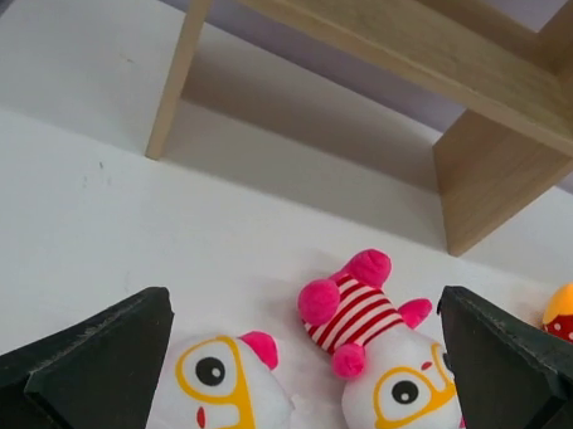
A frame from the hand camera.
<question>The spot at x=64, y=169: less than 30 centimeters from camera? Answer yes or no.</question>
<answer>no</answer>
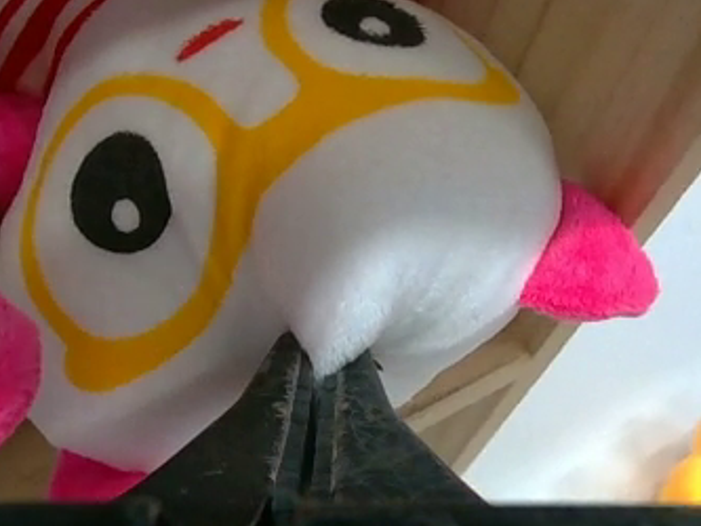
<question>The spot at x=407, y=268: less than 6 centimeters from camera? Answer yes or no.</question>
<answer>no</answer>
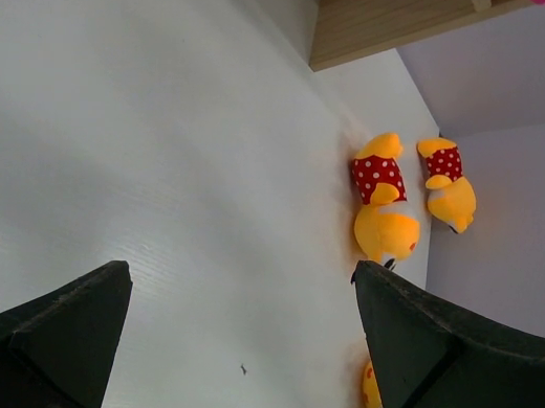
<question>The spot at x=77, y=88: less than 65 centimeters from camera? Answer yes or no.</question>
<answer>yes</answer>
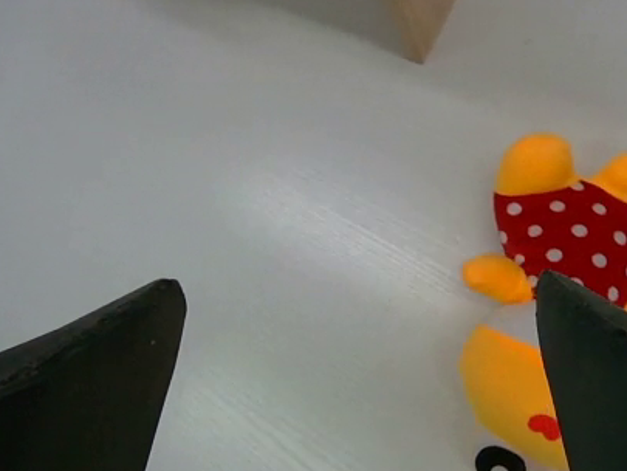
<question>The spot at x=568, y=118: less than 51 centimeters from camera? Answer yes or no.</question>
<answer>yes</answer>
